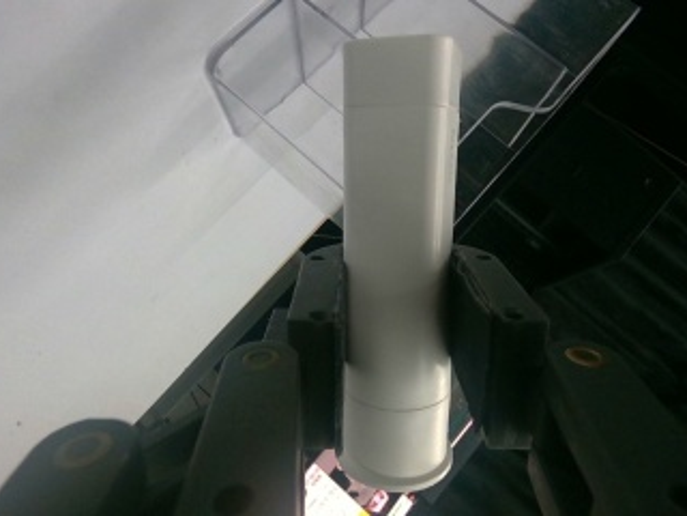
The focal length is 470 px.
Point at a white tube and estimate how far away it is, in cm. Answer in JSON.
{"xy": [402, 69], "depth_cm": 7.4}
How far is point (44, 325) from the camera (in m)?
0.194
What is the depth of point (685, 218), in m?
2.778
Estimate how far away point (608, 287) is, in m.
2.873
